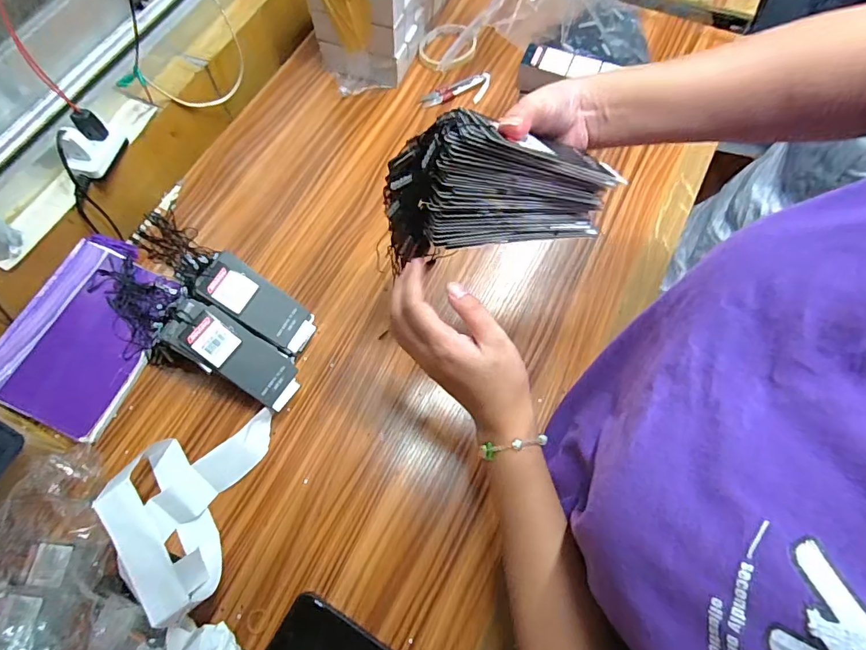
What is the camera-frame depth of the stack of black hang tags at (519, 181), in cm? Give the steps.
Opposite edges: (388, 222), (625, 181)
Real size across the view ≈ 17.7 cm
Apparent size = √((625 − 388)² + (222 − 181)²) = 241 px
Focal length ≈ 450 px
Depth = focal length × real size / apparent size = 450 × 17.7 / 241 = 33.0 cm
